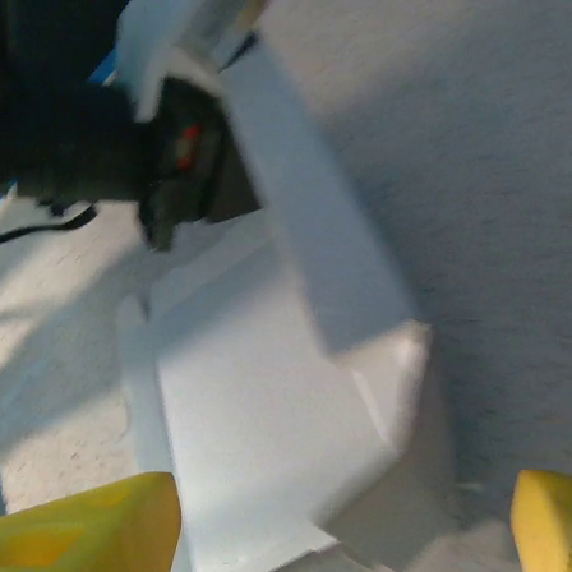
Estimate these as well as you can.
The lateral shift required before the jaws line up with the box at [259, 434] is 48 mm to the left.
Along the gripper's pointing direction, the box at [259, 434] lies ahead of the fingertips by 161 mm.
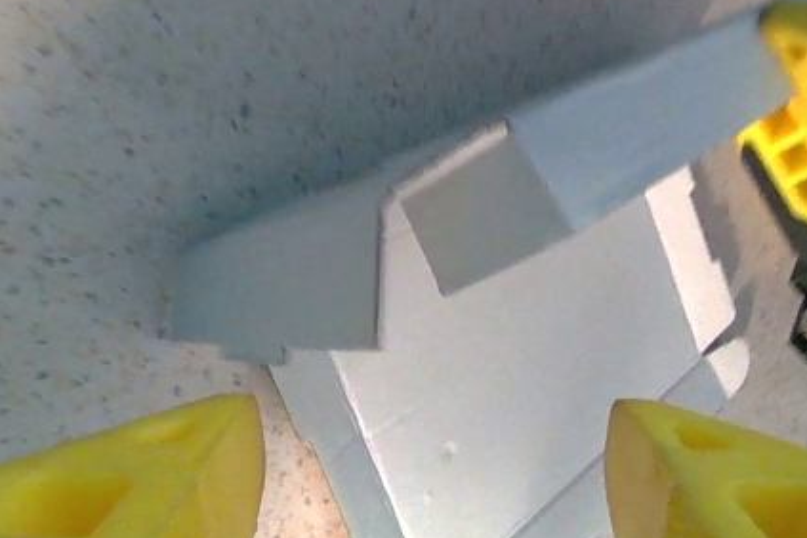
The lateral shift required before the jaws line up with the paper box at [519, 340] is 36 mm to the right.
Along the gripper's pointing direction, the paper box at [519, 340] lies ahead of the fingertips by 179 mm.
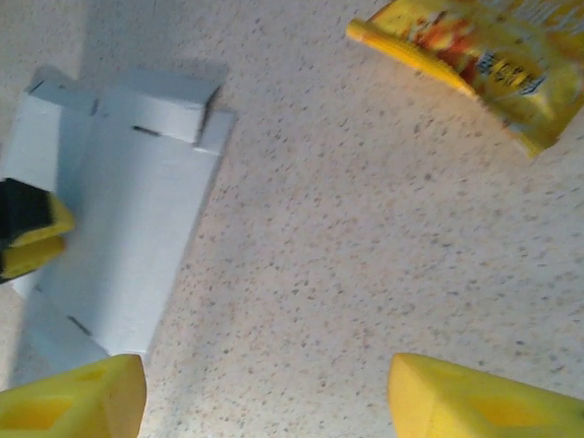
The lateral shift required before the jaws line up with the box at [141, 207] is 110 mm to the left.
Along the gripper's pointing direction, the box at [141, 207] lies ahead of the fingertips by 263 mm.
